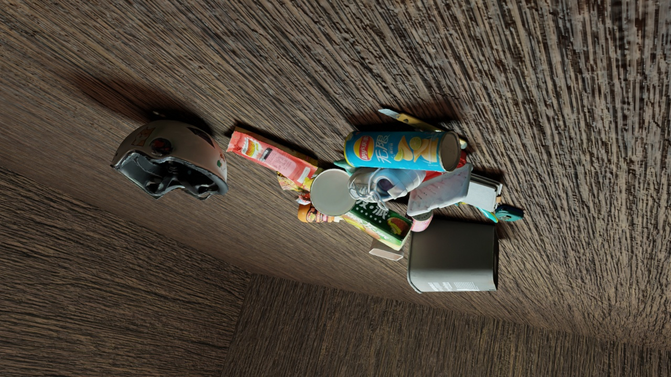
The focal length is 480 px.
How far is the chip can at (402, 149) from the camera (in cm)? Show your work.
Opposite edges: (343, 151), (461, 151)
Real size parallel to the image plane ≈ 21.2 cm
Size in pixels = 461 - 343 = 118 px
Distance = focal length * real size / size in pixels = 480 * 21.2 / 118 = 86.2 cm
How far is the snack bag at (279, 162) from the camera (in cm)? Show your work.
Opposite edges: (232, 134), (316, 175)
Real size parallel to the image plane ≈ 21.9 cm
Size in pixels = sqrt((316 - 232)^2 + (175 - 134)^2) = 93 px
Distance = focal length * real size / size in pixels = 480 * 21.9 / 93 = 113.0 cm
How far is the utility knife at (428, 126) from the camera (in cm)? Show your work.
Opposite edges: (382, 108), (467, 145)
Real size parallel to the image plane ≈ 16.3 cm
Size in pixels = sqrt((467 - 382)^2 + (145 - 108)^2) = 93 px
Distance = focal length * real size / size in pixels = 480 * 16.3 / 93 = 84.1 cm
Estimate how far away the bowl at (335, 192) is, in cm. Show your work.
Opposite edges: (333, 168), (332, 216)
Real size parallel to the image plane ≈ 11.6 cm
Size in pixels = sqrt((333 - 332)^2 + (216 - 168)^2) = 48 px
Distance = focal length * real size / size in pixels = 480 * 11.6 / 48 = 116.0 cm
